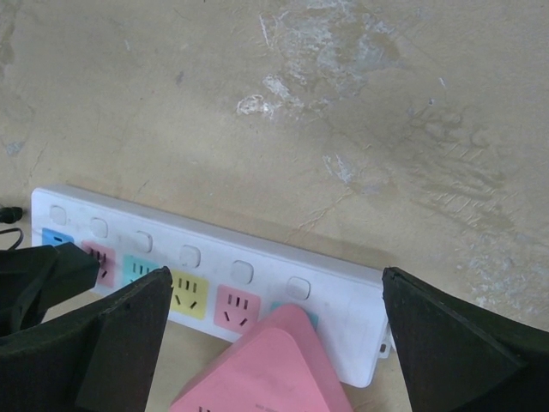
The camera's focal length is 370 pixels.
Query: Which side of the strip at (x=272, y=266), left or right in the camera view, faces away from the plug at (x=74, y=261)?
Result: right
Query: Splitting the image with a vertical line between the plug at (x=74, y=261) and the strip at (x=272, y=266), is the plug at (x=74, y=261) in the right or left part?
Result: left
